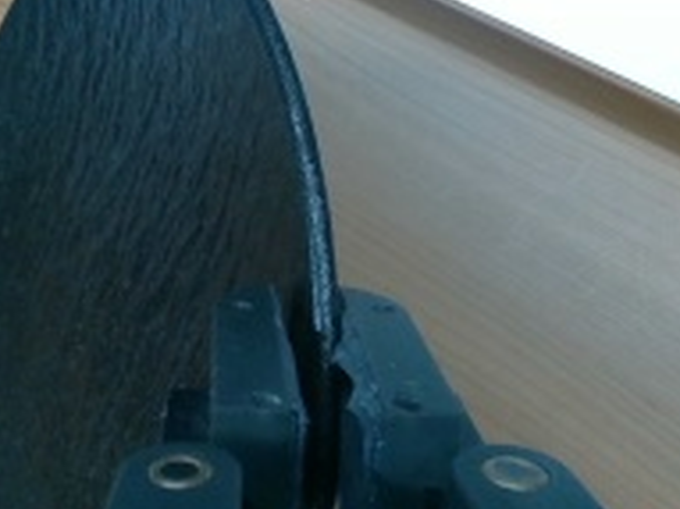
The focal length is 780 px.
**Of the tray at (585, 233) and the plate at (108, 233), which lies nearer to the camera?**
plate

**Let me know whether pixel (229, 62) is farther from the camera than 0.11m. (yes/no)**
yes

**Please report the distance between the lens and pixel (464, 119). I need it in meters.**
0.229

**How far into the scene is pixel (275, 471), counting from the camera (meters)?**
0.077

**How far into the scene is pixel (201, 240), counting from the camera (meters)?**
0.146

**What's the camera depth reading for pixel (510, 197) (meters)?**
0.220

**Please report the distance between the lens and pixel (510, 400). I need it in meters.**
0.206

